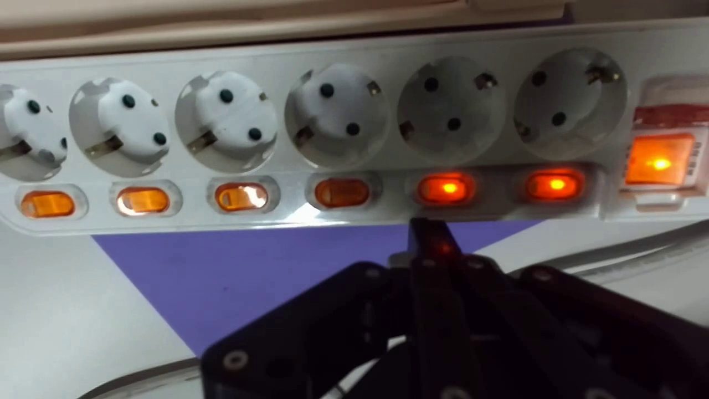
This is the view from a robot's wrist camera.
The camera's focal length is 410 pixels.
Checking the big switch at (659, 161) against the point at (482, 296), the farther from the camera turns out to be the big switch at (659, 161).
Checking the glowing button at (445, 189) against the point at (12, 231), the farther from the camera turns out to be the point at (12, 231).
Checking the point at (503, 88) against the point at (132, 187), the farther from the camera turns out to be the point at (132, 187).
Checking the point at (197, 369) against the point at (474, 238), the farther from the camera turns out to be the point at (474, 238).
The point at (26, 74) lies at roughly 15.1 cm from the camera.
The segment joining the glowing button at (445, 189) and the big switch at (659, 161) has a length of 8.2 cm.
